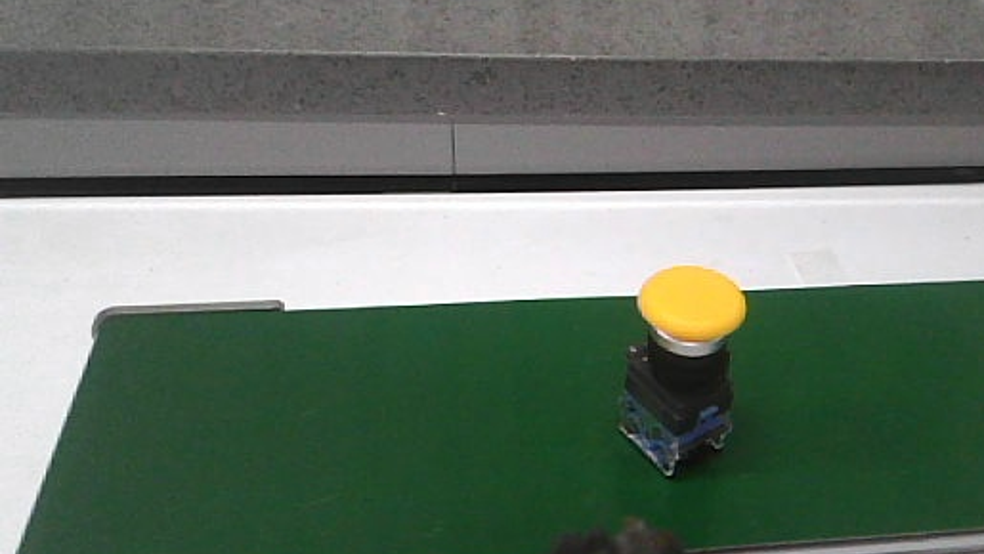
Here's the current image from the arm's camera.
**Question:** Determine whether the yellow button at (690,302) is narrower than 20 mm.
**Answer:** no

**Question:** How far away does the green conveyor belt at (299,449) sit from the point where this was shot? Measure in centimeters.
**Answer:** 36.3 cm

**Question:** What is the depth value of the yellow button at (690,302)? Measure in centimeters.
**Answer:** 33.3 cm

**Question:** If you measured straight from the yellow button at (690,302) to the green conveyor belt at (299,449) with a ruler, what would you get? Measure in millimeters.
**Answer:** 161 mm

